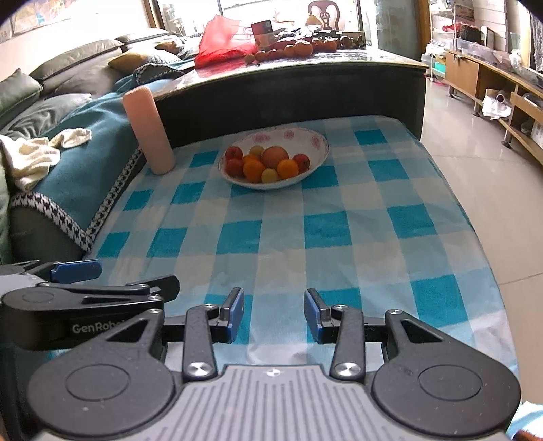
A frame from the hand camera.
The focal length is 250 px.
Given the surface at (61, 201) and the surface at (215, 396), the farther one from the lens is the surface at (61, 201).
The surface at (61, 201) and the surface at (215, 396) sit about 42 centimetres from each other.
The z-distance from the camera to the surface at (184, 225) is 37 centimetres.
